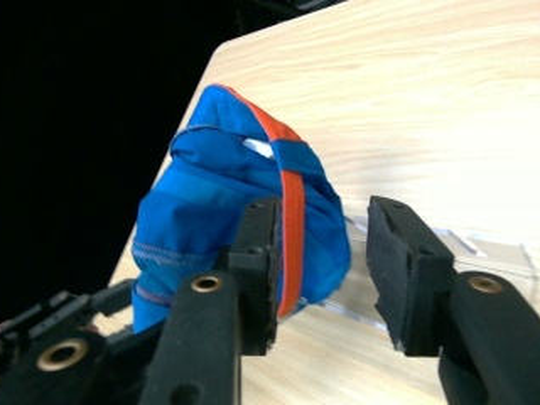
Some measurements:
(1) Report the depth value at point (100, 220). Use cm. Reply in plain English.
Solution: About 127.5 cm.
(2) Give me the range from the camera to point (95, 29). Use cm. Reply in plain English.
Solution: Its depth is about 117.2 cm.
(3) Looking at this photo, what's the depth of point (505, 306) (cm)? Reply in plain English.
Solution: The camera is 6.1 cm from point (505, 306).
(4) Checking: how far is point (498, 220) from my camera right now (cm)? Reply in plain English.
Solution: Estimated at 25.4 cm.
